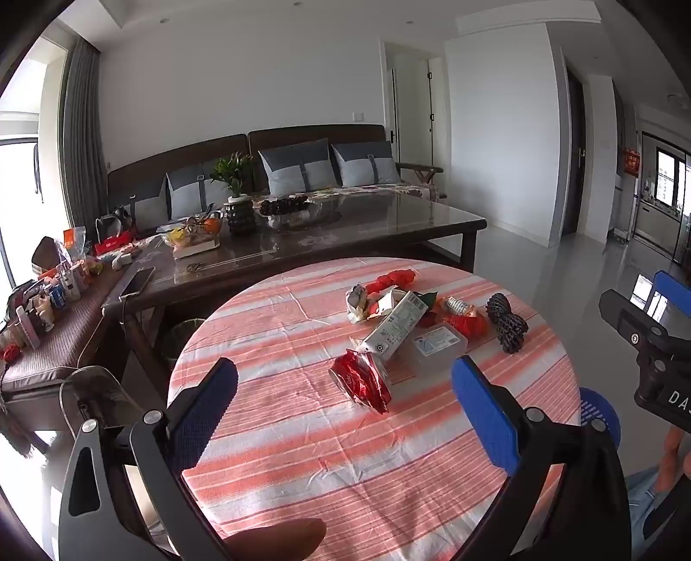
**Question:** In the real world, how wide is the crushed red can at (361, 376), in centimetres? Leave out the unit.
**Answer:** 5.2

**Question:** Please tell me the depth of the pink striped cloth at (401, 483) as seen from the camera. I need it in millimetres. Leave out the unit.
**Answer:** 208

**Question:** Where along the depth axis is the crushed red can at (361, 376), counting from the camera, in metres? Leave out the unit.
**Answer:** 0.290

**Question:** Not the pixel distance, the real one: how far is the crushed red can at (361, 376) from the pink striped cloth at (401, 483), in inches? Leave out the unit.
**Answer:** 5.2

